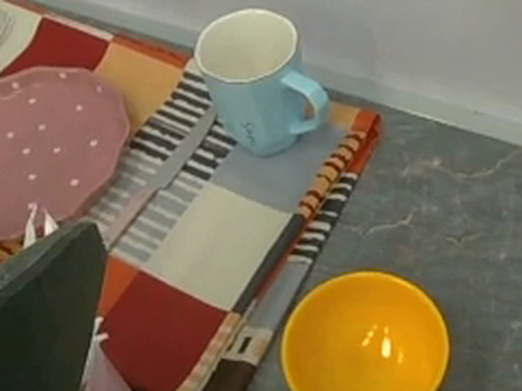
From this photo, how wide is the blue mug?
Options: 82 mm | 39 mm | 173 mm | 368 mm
82 mm
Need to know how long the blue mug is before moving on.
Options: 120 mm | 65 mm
120 mm
